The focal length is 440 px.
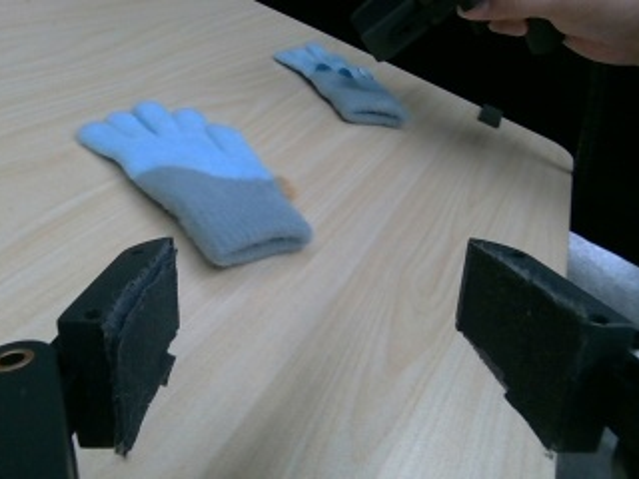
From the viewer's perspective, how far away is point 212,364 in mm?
156

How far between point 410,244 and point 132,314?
0.193m

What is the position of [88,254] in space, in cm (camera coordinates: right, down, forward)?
(-9.6, 0.6, 17.2)

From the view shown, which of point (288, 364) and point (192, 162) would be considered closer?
point (288, 364)

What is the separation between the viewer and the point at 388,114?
34.9cm

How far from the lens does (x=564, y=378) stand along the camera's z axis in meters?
0.074

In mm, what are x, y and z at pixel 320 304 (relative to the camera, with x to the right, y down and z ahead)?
(0, 29, 193)

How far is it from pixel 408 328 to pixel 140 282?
5.73 inches

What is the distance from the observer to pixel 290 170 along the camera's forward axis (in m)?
0.263

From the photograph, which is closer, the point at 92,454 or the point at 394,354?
the point at 92,454

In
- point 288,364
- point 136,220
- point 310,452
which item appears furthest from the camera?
point 136,220

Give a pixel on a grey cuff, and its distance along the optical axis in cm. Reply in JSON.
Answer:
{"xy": [200, 180], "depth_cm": 20.4}

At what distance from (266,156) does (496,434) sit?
0.613ft

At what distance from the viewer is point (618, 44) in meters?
0.303

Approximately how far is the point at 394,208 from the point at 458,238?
4.1 centimetres

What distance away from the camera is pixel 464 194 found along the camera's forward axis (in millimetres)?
306

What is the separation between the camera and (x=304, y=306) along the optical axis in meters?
0.190

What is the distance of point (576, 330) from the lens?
0.072 metres
